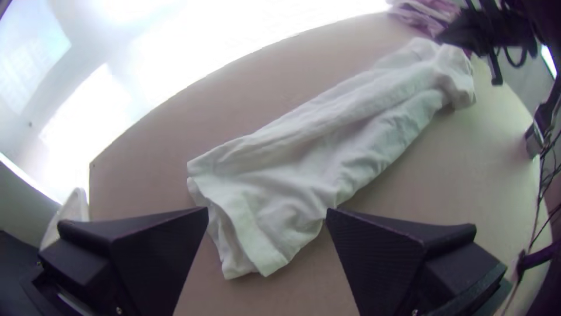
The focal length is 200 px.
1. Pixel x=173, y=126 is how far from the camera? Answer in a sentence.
The camera is separated from pixel x=173, y=126 by 339 mm.
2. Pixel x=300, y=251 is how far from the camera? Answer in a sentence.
The camera is separated from pixel x=300, y=251 by 203 mm.
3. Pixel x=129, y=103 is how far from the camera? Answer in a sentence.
The camera is separated from pixel x=129, y=103 by 448 mm.
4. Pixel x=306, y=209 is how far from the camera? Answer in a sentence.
The camera is separated from pixel x=306, y=209 by 197 mm.
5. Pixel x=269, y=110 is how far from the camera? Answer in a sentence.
The camera is separated from pixel x=269, y=110 by 314 mm.
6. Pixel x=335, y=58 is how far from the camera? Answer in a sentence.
The camera is separated from pixel x=335, y=58 by 363 mm.
